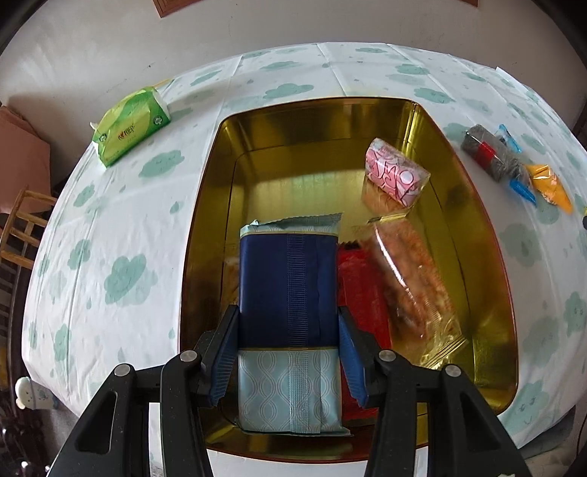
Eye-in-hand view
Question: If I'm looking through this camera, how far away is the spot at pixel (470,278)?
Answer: 12.5 centimetres

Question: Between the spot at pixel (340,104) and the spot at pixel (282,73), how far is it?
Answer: 22.0 centimetres

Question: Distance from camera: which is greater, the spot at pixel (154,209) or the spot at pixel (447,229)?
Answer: the spot at pixel (154,209)

